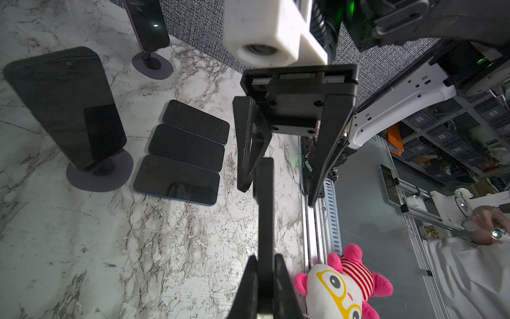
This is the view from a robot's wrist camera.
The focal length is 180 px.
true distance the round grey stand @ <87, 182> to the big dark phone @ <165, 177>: 0.110 metres
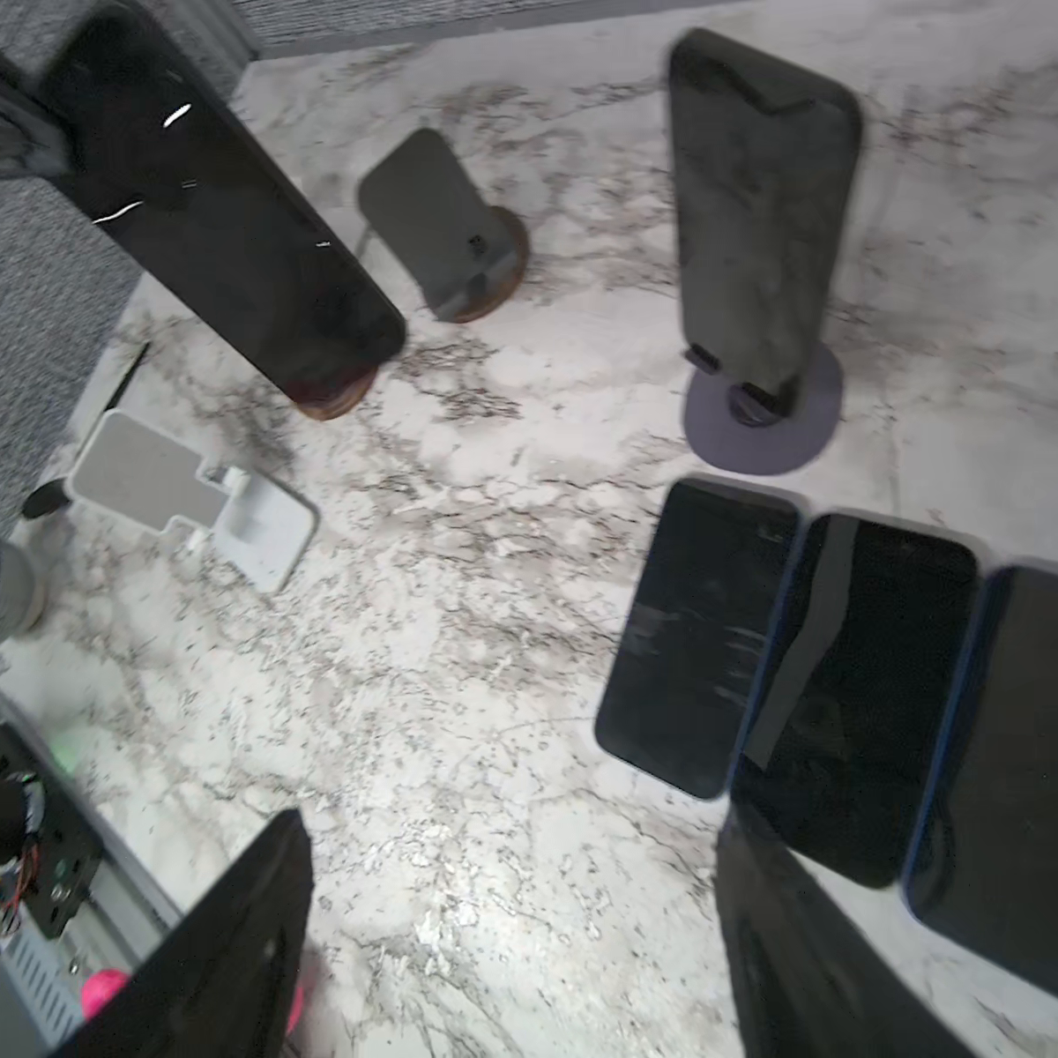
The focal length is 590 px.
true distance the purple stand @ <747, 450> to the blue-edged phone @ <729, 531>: 0.048 metres
